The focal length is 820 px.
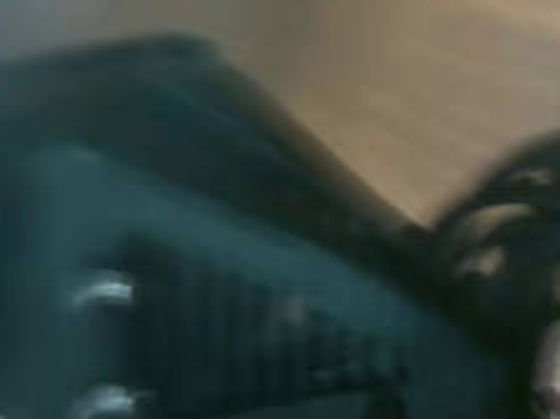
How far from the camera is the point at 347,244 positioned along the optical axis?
0.414 ft

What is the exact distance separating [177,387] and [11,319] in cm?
2.7

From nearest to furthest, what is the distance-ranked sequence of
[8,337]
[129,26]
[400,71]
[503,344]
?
1. [503,344]
2. [8,337]
3. [400,71]
4. [129,26]

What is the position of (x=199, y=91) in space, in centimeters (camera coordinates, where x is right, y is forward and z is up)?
(-1.3, 14.8, 2.1)

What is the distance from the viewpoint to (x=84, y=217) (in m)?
0.13

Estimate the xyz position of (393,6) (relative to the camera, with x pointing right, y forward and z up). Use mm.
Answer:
(87, 617, 157)

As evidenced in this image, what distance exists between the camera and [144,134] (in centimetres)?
13.3

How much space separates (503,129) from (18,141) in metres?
0.33

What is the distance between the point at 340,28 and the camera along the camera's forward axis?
732 millimetres

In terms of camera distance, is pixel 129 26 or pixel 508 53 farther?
pixel 129 26

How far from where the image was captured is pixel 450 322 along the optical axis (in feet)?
0.40

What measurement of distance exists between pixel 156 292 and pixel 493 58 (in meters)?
0.36

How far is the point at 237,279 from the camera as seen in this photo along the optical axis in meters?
0.13

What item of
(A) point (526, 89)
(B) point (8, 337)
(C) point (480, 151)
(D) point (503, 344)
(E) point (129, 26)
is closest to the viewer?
(D) point (503, 344)

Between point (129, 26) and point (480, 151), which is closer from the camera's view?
point (480, 151)

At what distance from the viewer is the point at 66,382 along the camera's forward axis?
0.466 feet

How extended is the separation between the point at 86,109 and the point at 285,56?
76.6 centimetres

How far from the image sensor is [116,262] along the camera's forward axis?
13.2 centimetres

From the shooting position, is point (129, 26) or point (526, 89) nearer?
point (526, 89)

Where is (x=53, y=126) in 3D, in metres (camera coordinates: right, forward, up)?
(-0.032, 0.127, 0.012)

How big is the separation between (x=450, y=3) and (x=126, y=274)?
0.43 meters

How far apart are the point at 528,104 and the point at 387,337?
0.994 feet

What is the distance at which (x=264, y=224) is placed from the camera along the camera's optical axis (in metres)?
0.12
